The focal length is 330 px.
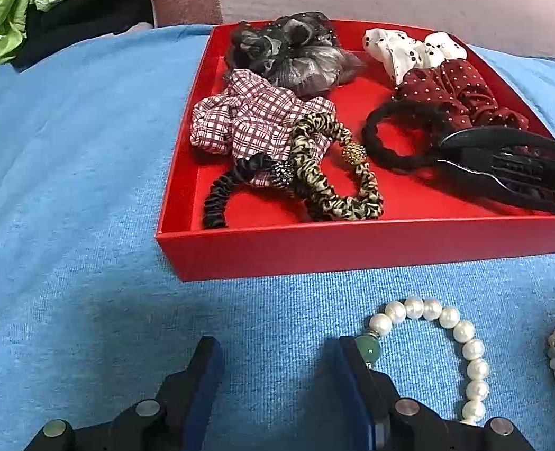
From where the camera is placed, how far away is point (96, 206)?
0.169 metres

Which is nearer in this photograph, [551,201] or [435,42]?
[551,201]

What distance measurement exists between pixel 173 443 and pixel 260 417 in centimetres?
5.0

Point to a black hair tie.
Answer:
(392, 135)

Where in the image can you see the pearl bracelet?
[455,325]

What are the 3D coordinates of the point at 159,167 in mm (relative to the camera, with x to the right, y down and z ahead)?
(-71, -37, 187)

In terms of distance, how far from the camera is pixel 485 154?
0.478ft

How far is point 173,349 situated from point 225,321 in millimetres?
24

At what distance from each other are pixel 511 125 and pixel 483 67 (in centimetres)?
9.2

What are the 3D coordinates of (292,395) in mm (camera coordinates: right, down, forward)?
(6, 63, 109)

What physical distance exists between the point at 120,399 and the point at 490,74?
331 mm

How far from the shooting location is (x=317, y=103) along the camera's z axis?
173 mm

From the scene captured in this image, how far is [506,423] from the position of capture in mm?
57

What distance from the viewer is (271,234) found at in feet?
0.378

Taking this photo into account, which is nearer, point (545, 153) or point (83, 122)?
point (545, 153)

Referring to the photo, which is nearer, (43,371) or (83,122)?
(43,371)

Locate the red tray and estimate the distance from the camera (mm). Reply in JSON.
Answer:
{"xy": [376, 246], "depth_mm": 126}

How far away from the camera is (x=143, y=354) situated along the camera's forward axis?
0.389 feet

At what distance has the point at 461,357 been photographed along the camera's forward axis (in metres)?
0.113

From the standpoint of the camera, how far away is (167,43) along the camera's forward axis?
0.330m
